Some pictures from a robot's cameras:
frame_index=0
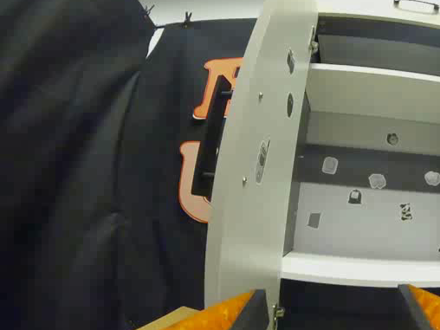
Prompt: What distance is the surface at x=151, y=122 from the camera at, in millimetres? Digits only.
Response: 1184

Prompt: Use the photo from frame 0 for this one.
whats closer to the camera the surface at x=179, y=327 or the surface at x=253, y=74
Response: surface at x=179, y=327

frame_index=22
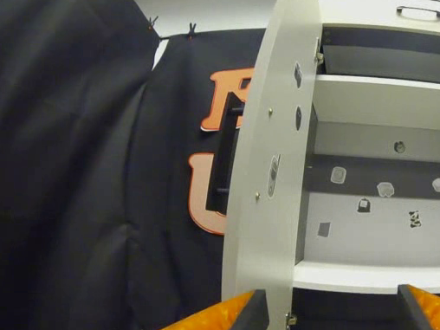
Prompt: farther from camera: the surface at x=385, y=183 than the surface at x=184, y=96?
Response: No

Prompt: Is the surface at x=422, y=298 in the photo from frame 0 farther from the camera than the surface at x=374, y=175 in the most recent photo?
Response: No

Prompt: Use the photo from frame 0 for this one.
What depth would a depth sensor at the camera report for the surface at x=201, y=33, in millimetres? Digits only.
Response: 1268

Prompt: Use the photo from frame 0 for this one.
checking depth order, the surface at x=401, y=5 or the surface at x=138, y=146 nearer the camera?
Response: surface at x=401, y=5

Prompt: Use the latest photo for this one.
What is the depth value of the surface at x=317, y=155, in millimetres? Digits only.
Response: 813

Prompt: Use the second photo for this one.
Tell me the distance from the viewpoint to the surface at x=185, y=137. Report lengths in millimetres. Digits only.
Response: 1197

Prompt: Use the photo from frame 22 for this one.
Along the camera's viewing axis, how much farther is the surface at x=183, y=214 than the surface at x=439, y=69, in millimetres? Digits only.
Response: 544

